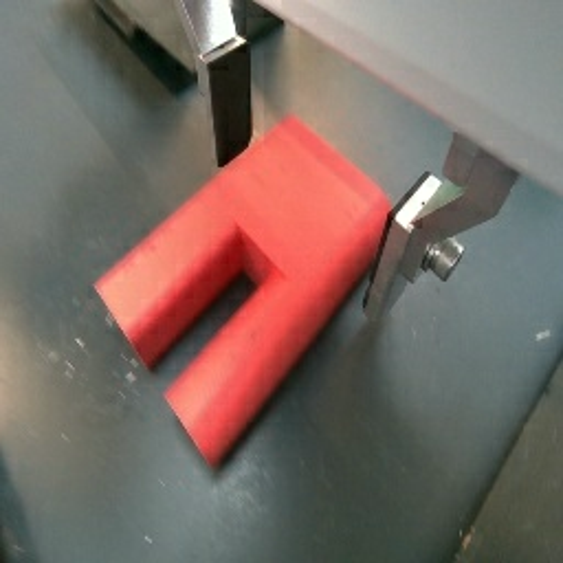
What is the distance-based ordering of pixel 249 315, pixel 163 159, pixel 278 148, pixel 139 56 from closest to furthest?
pixel 249 315
pixel 278 148
pixel 163 159
pixel 139 56

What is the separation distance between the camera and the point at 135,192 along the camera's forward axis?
0.170 metres

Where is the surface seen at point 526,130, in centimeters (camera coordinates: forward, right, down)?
(5.6, 4.1, -1.9)

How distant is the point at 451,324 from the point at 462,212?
0.061m

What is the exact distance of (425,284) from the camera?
0.150 m

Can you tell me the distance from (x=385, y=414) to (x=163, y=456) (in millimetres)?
81

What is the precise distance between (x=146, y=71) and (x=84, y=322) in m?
0.130

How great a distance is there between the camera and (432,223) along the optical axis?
9.9 cm

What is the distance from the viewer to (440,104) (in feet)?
0.210

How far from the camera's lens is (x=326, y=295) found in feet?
0.408

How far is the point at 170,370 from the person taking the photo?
133 mm

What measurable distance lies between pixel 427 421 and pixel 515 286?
0.066 meters

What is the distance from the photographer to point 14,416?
125mm

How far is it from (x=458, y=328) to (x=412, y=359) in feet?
0.079

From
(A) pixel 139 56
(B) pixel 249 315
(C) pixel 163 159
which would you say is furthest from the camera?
(A) pixel 139 56

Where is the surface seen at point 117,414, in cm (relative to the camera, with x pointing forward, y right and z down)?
(12.6, -5.8, 3.6)

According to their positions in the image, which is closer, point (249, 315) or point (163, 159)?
point (249, 315)

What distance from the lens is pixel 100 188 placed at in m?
0.170

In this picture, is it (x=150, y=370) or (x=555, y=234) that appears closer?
(x=150, y=370)

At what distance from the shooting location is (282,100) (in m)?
0.200

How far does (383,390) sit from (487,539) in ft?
0.148

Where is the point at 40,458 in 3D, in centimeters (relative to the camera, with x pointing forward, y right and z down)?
(11.9, -8.2, 4.6)
